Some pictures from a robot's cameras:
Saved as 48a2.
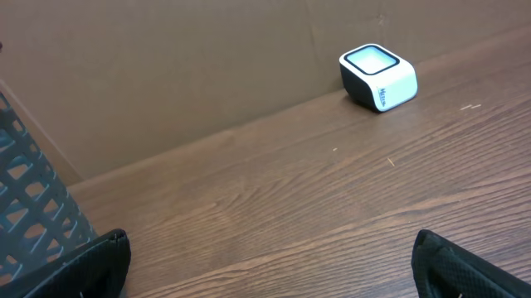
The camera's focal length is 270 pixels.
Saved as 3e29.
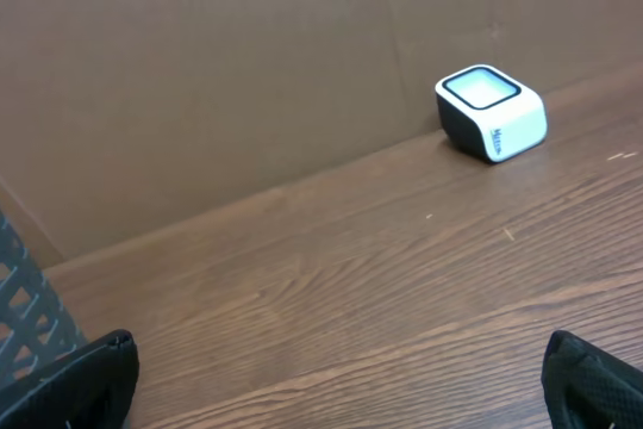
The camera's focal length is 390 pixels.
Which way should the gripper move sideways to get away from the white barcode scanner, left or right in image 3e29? left
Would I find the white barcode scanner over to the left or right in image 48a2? right
